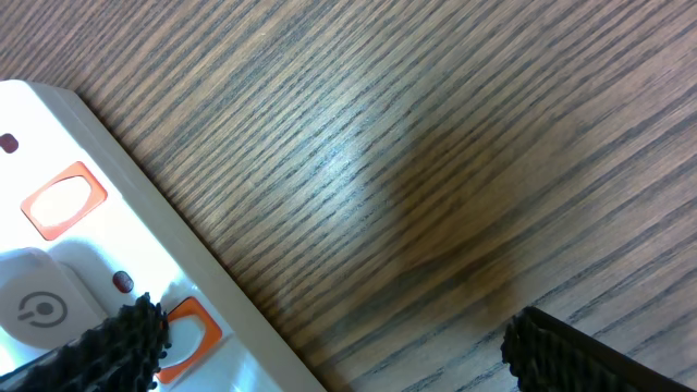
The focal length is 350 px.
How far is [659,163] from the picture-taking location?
9.7cm

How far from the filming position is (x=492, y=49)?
0.10 meters

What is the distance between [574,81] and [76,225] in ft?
0.49

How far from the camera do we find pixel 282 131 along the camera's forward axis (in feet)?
0.38

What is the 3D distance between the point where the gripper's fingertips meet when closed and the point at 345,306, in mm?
21

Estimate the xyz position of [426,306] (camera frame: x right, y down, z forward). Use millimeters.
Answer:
(26, 35, 112)

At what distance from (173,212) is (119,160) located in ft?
0.08

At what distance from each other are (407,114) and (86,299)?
0.334 ft

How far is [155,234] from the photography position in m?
0.11

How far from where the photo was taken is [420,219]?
0.360ft

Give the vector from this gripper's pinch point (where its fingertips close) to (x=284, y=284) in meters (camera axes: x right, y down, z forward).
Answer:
(-0.020, -0.004, 0.025)

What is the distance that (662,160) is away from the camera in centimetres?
9.7

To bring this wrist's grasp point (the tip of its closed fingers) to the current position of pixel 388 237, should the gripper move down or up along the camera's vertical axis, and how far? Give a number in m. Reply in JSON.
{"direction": "up", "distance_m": 0.021}

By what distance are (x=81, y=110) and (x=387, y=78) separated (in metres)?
0.10

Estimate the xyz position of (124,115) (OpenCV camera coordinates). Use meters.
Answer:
(-0.078, -0.028, 0.125)

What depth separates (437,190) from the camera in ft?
0.35

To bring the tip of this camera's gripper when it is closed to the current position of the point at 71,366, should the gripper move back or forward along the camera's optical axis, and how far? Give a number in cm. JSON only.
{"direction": "back", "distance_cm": 3.2}

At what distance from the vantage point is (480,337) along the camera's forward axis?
10.9 cm

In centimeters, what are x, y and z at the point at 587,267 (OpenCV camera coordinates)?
(7.1, 2.1, 10.2)

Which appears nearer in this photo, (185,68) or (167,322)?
(167,322)

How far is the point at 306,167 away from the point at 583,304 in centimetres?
9.3

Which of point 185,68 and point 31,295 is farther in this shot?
point 185,68

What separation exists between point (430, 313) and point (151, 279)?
0.09 m

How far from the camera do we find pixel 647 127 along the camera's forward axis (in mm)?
97
